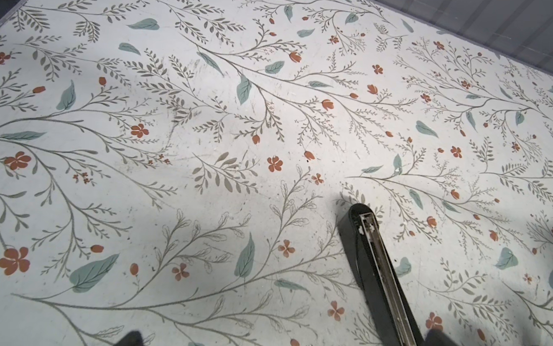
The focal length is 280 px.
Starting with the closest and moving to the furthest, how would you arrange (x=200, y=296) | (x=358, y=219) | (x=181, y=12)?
(x=200, y=296), (x=358, y=219), (x=181, y=12)

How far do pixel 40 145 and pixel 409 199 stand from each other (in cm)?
34.4

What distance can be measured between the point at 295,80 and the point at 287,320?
0.24 m

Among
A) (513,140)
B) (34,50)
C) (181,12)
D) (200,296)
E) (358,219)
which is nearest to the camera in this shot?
(200,296)

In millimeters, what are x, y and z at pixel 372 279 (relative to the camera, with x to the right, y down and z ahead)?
(79, 82, 227)

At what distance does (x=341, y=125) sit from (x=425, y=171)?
10.8 cm

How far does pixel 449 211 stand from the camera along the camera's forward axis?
302 millimetres

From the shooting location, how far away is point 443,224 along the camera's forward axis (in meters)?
0.29

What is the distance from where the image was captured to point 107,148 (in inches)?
9.81

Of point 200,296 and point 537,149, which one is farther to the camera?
point 537,149

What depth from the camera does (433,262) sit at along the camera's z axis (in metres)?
0.27

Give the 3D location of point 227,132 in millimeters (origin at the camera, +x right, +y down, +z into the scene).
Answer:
(-48, -37, 284)

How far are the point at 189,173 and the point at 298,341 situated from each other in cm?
16.0

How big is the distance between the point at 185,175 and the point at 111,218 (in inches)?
2.58

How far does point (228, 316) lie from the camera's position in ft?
0.69

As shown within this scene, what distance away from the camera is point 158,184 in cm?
24.5

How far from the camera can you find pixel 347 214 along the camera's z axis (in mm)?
249

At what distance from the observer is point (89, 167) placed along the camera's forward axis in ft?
0.78

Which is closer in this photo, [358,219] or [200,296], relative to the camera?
[200,296]

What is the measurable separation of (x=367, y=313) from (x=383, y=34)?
0.37 metres

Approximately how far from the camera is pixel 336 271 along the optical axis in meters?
0.24

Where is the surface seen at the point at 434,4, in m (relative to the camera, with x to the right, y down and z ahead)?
(0.273, -0.270, 0.490)

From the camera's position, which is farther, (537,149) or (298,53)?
(537,149)
